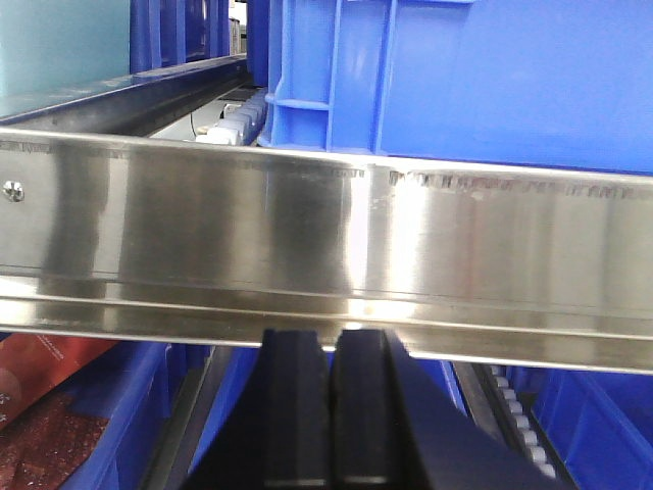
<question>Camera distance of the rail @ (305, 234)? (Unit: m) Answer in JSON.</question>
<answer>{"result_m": 0.230}</answer>
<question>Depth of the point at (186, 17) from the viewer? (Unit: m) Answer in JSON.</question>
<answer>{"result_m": 0.697}</answer>
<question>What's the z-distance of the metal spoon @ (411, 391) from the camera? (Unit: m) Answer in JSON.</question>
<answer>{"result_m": null}</answer>
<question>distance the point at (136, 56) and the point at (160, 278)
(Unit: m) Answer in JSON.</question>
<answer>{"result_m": 0.380}</answer>
